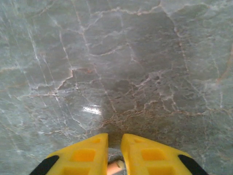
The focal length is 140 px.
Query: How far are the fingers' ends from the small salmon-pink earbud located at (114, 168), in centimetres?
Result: 2.2 cm
